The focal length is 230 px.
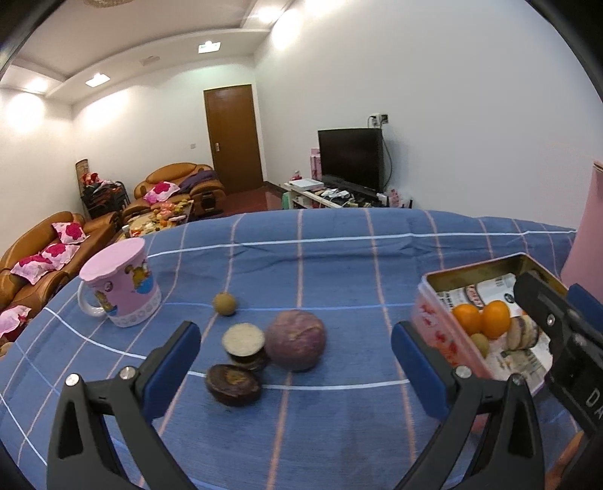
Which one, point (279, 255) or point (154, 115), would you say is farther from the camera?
point (154, 115)

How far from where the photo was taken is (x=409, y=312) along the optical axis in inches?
8.35

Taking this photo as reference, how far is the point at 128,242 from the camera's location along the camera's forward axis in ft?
0.809

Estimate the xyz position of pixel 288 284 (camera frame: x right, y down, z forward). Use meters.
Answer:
(-0.007, 0.031, 0.265)

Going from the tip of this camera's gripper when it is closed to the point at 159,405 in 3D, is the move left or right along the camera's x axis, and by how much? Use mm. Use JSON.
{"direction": "left", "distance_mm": 47}

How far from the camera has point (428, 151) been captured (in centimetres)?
109.5

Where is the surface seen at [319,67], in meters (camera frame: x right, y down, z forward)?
(0.238, -1.880, 1.694)

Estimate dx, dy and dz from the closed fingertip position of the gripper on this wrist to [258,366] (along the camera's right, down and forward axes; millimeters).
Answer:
(-28, 51, 37)

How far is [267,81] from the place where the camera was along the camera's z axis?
289.2 centimetres

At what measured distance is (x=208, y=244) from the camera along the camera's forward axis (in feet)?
1.011

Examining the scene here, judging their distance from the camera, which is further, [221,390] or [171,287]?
[171,287]

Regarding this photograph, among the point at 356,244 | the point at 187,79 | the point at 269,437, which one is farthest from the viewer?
the point at 187,79

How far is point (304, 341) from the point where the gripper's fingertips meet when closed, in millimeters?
32

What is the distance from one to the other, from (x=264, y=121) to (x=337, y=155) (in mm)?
2528

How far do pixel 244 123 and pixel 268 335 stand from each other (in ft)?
14.366

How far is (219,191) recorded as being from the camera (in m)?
2.974

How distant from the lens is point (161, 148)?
317.3 cm

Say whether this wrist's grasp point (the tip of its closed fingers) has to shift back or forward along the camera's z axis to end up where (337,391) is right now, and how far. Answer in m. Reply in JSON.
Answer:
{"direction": "forward", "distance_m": 0.021}

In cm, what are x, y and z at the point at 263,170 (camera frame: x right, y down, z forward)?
(-59.9, -167.9, 417.6)

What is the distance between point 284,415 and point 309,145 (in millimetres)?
2678

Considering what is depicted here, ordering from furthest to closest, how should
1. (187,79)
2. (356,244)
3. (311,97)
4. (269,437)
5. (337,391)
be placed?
(187,79) > (311,97) > (356,244) > (337,391) > (269,437)

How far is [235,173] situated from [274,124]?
4.054 feet

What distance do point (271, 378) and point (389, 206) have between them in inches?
53.77

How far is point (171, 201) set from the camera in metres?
2.544

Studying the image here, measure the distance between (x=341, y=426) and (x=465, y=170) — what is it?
1.304 meters

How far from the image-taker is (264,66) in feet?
9.272
